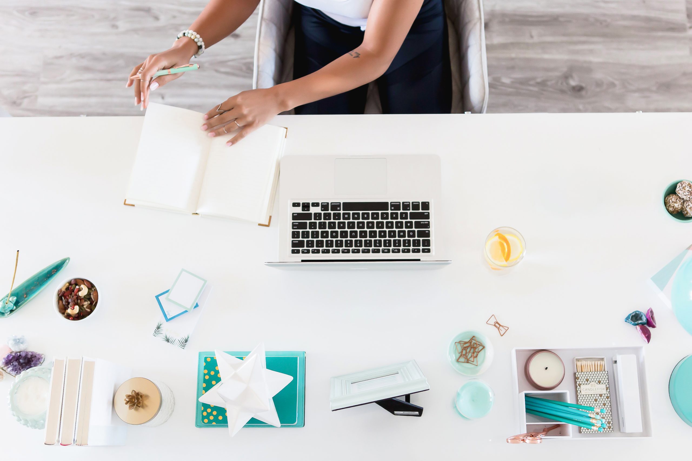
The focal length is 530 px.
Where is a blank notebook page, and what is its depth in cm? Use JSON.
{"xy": [169, 159], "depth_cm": 105.5}
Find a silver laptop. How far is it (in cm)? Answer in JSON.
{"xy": [360, 211], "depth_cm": 101.9}
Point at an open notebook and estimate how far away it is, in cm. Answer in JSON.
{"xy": [205, 168], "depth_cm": 107.0}
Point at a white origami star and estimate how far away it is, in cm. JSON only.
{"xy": [246, 389], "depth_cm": 87.3}
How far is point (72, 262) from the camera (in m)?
1.060
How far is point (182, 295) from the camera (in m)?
1.021
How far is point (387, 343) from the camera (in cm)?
101.2
